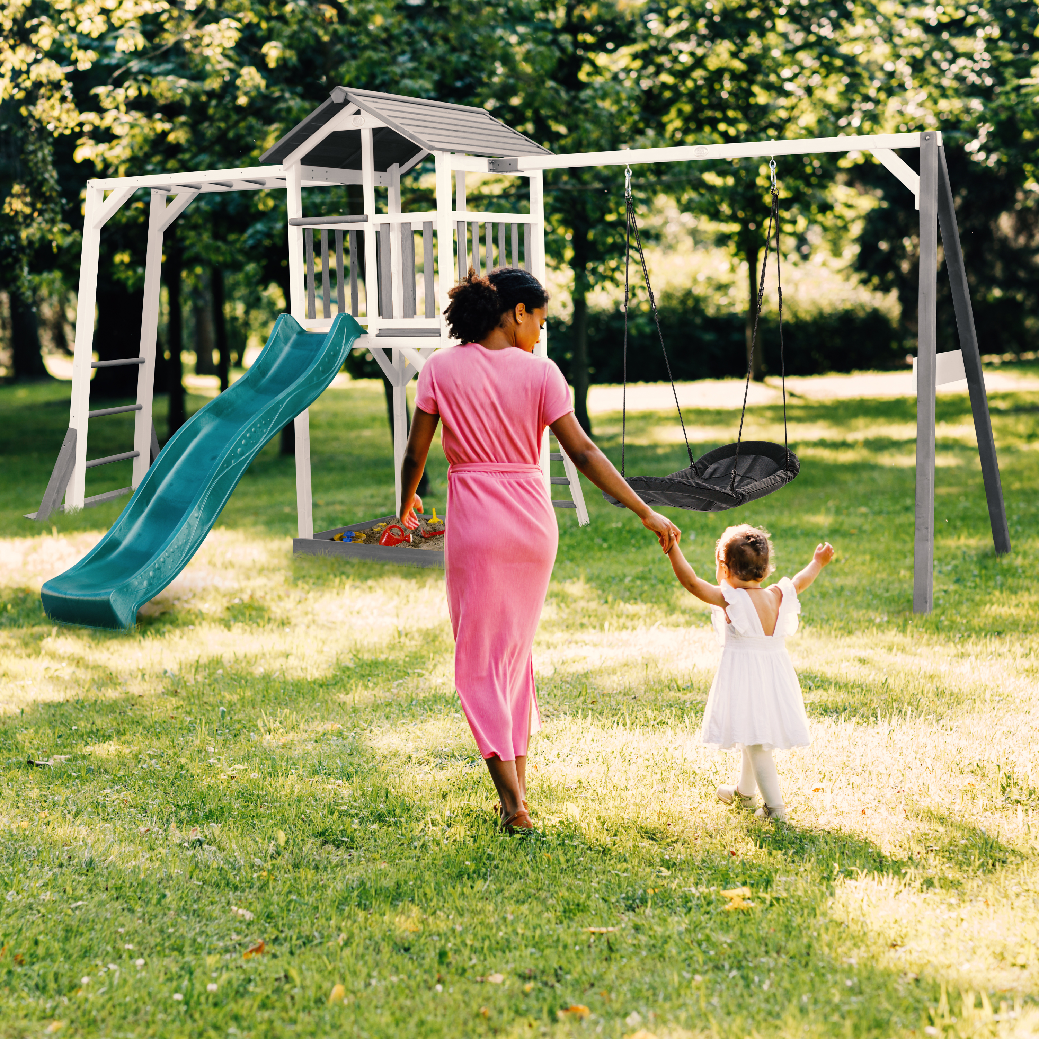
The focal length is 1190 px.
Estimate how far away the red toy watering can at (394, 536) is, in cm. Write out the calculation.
Opposite edges: (379, 539), (411, 537)
True size ≈ 26.5 cm
Apparent size = √((411 − 379)² + (539 − 537)²) = 32 px
Distance = focal length × true size ÷ apparent size = 1190 × 26.5 ÷ 32 = 985.5 cm
